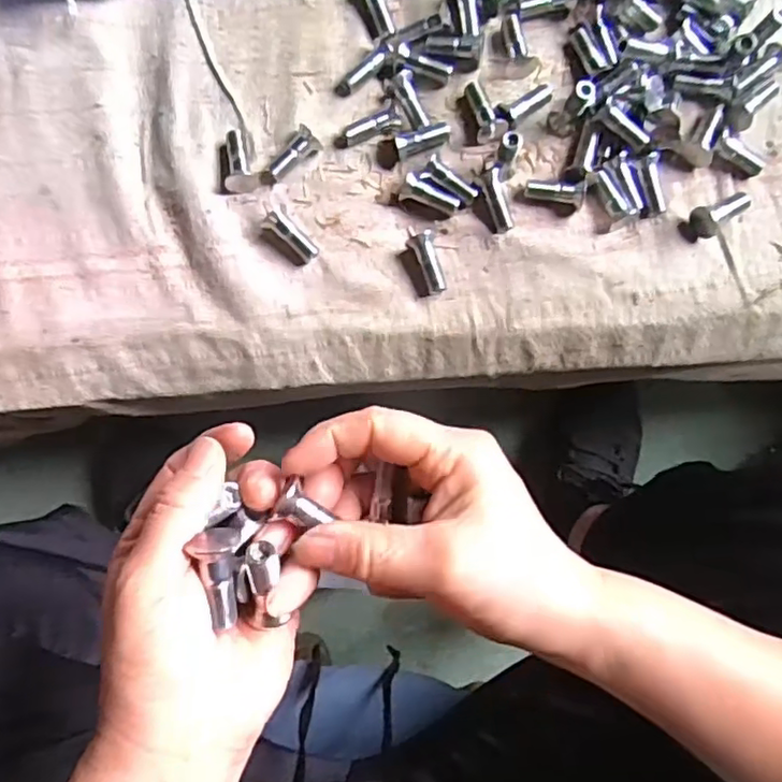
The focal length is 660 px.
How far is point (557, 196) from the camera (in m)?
0.390
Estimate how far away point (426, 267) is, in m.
0.387
